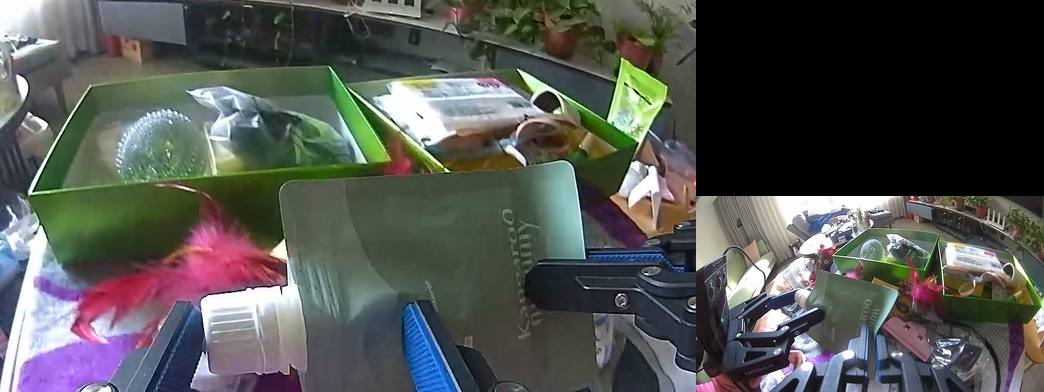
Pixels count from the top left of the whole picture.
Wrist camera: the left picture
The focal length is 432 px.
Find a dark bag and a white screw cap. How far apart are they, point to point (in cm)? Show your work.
Dark bag: pixel (280, 133), depth ≈ 37.3 cm
White screw cap: pixel (249, 331), depth ≈ 11.5 cm
Offset across the image ≈ 9.4 cm
Depth offset = 37.3 - 11.5 = 25.8 cm
Distance = √(offset across the image² + depth offset²) = √(9.4² + 25.8²) = 27.5 cm
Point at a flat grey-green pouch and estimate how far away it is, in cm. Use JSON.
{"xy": [433, 252], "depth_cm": 13.5}
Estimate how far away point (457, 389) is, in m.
0.076
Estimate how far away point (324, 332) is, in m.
0.120
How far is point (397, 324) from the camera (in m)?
0.125
